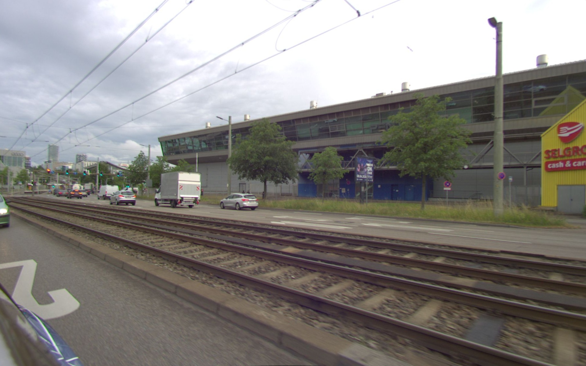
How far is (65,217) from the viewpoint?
17.5 m

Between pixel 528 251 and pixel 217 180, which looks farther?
pixel 217 180

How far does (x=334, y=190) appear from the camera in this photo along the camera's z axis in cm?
5214

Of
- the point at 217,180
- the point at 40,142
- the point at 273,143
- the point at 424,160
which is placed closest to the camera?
the point at 424,160

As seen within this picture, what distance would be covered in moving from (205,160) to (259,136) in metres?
45.3

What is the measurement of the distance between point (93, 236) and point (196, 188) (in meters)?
18.5

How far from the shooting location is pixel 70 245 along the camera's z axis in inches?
309

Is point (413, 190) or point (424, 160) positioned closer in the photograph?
point (424, 160)

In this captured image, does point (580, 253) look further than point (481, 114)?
No

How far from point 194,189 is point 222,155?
43261 mm

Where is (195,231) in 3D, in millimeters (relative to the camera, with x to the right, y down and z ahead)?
(-3497, 1803, 11401)

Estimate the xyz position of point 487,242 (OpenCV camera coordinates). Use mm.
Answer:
(5951, 1767, 9093)

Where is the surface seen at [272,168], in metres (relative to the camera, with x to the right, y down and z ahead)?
(-1.86, -1.49, 34.47)

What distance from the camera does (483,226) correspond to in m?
16.1

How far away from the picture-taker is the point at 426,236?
33.4 ft

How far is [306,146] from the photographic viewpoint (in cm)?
5506

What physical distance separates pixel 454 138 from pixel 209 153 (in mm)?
59138

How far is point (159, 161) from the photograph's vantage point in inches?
2468

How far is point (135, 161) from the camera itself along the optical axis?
232ft

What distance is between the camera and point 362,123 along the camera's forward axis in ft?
157

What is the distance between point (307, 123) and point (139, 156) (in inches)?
1623

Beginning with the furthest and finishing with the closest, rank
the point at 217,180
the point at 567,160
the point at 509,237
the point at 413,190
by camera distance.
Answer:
the point at 217,180, the point at 413,190, the point at 567,160, the point at 509,237

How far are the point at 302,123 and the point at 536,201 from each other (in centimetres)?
3606
